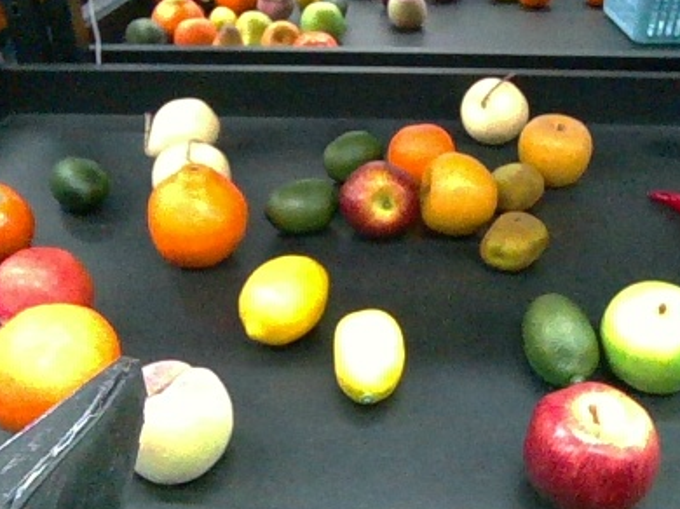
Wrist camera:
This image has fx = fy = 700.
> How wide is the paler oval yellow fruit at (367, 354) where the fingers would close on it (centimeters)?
5.6 cm
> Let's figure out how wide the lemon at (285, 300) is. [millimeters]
77 mm
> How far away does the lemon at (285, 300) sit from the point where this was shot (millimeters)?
579 mm
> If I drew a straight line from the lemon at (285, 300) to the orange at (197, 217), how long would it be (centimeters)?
15.1 cm
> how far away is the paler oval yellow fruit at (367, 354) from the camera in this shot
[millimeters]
531 mm
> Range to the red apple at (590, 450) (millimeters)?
415 mm
